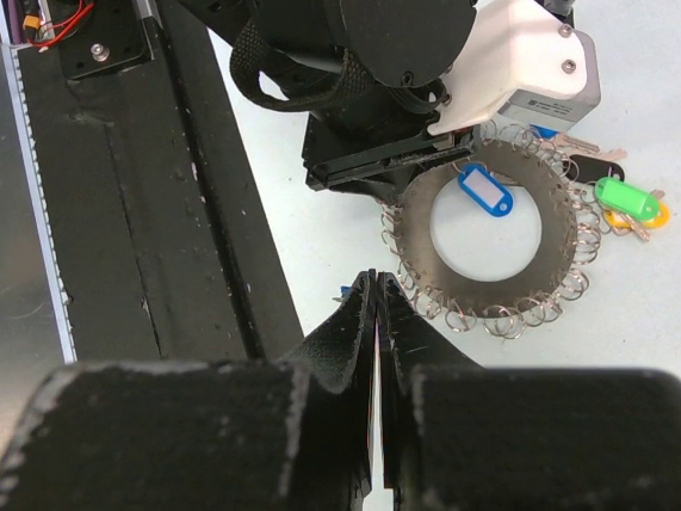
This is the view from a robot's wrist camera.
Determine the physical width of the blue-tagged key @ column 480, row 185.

0.9 inches

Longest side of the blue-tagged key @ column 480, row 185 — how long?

1.9 inches

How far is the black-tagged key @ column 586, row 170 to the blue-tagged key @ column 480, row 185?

3.4 inches

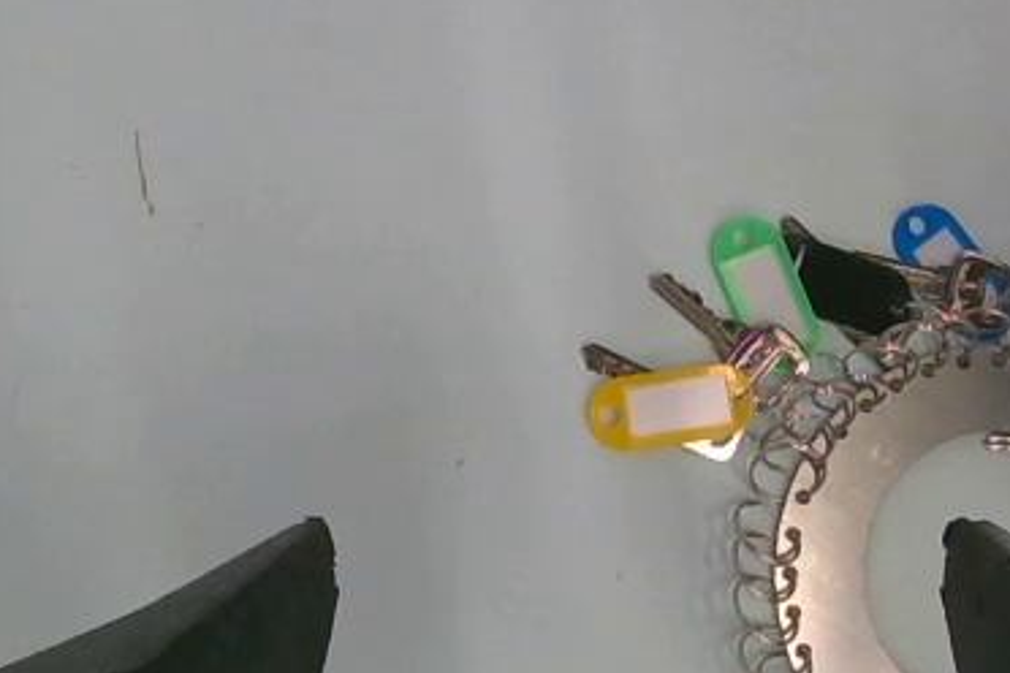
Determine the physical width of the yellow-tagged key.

0.9 inches

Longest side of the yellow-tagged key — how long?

1.9 inches

